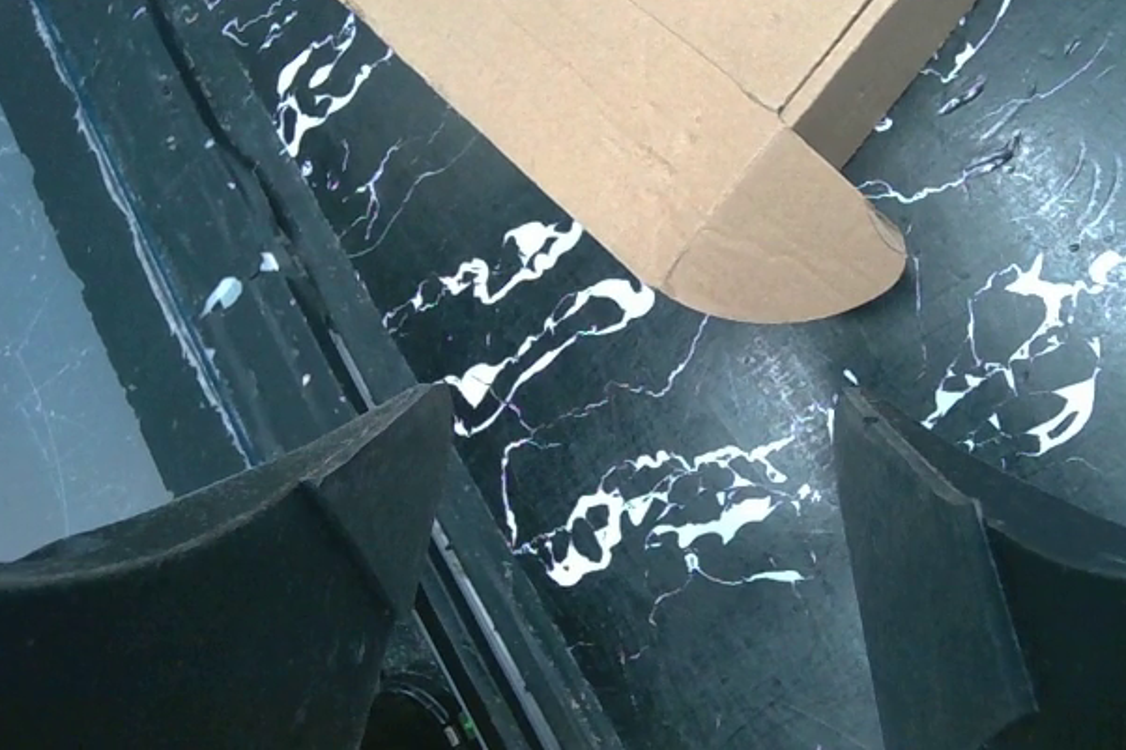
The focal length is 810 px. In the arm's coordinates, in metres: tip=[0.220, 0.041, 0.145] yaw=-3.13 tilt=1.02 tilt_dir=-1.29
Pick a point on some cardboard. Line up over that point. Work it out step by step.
Cardboard: pixel (674, 15)
Spot straight below the gripper: (806, 393)
Gap right in the image ≈ -0.021 m
Gap up in the image ≈ 0.107 m
Image right, in the arm's axes = (cos(yaw), sin(yaw)) = (cos(-3.13), sin(-3.13)) = (-1.000, -0.012)
Image up, in the arm's axes = (-sin(yaw), cos(yaw)) = (0.012, -1.000)
Move = gap right × image right + gap up × image up = -0.021 × (-1.000, -0.012) + 0.107 × (0.012, -1.000) = (0.022, -0.107) m
New position = tip + move = (0.220, 0.041) + (0.022, -0.107) = (0.242, -0.066) m
Length of the move = √(0.022² + (-0.107)²) = 0.109 m
Lined up already (within 0.02 m)? 0.109 ≥ 0.02, so no
